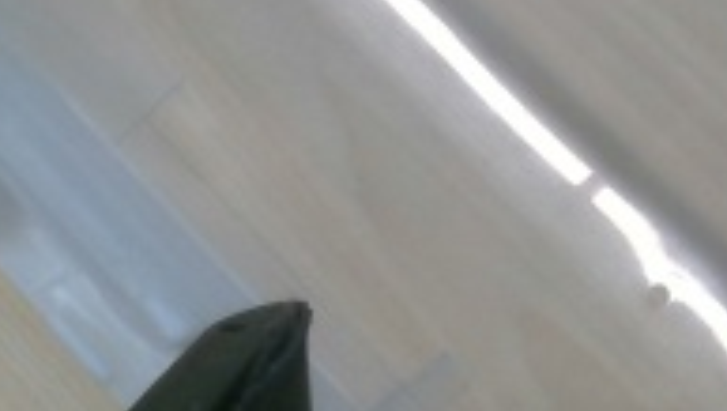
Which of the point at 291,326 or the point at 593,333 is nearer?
the point at 291,326

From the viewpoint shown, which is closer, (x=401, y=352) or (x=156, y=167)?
(x=401, y=352)

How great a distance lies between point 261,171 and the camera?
9.71 inches

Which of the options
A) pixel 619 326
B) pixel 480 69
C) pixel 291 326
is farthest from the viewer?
pixel 480 69

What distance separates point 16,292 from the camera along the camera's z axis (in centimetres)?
25.1

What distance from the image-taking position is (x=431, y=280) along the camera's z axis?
0.758 feet

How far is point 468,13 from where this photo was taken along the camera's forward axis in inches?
9.73

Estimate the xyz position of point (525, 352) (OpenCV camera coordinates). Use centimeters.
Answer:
(4.5, 4.1, 22.2)

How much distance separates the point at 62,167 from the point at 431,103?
0.11 metres

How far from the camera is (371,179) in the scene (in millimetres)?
241

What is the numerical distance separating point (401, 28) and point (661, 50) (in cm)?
7.6

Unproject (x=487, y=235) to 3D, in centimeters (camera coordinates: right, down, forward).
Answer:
(3.6, 0.9, 23.1)

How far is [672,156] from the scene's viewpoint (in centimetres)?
22.7

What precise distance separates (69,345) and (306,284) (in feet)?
0.23

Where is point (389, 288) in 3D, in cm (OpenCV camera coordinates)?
(0.8, 2.4, 23.3)

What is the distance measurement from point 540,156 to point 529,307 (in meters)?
0.04

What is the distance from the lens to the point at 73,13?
26.8 centimetres

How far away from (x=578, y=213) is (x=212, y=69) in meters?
0.12

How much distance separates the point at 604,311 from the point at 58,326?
15.5 cm

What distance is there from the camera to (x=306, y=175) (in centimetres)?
24.4

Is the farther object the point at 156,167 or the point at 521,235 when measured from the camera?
the point at 156,167

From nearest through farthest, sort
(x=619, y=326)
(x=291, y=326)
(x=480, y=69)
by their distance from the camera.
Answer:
(x=291, y=326), (x=619, y=326), (x=480, y=69)

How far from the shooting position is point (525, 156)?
234mm
